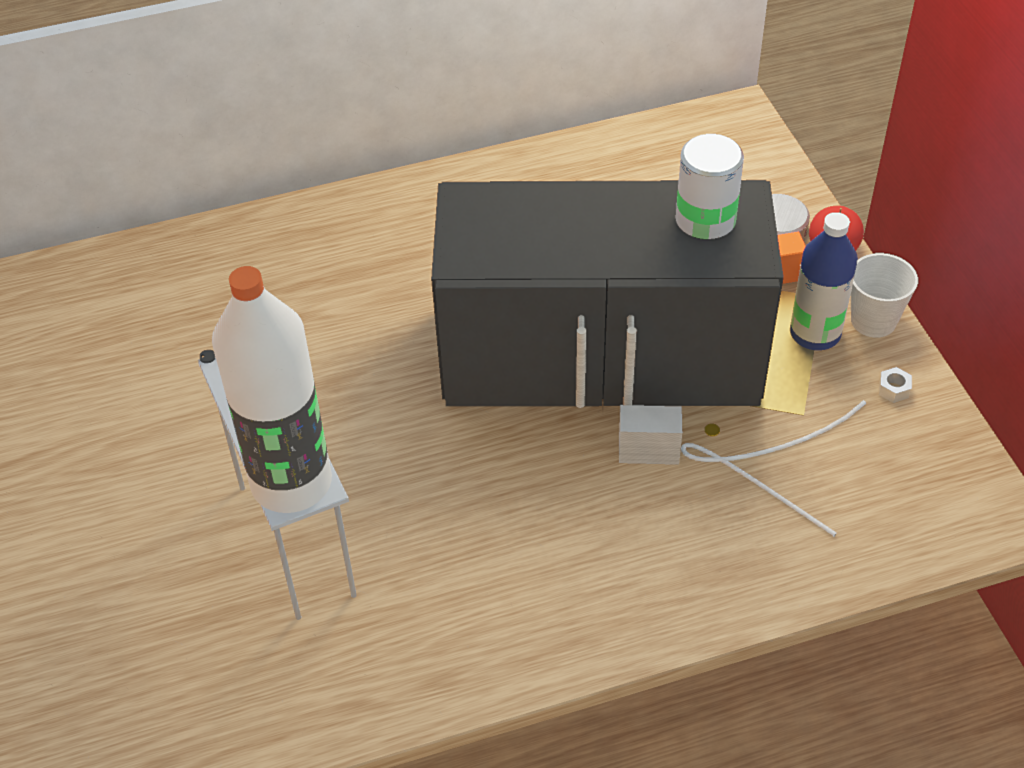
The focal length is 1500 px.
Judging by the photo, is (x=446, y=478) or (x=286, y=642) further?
(x=446, y=478)

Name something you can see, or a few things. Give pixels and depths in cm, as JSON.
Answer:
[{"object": "bottle", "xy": [824, 286], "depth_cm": 192.2}]

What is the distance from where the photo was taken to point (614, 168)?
2259 mm

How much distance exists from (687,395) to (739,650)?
361 mm

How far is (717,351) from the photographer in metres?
1.871

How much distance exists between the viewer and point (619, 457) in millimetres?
1894

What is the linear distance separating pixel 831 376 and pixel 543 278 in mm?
443

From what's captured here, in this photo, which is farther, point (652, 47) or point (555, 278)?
point (652, 47)

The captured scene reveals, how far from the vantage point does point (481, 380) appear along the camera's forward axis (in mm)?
1922

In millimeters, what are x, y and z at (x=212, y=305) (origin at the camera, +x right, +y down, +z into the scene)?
(-417, -109, 2096)

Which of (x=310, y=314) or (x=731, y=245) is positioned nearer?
(x=731, y=245)

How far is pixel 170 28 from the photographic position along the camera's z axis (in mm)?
2005

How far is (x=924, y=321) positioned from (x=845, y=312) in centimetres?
68.6

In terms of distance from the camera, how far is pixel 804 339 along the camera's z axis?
2.007 m

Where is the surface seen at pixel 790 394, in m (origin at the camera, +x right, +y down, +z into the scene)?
(0.364, 0.014, 1.966)

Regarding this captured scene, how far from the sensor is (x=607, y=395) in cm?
194.0

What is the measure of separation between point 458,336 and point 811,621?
54.4 cm

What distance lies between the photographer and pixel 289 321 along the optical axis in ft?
4.666
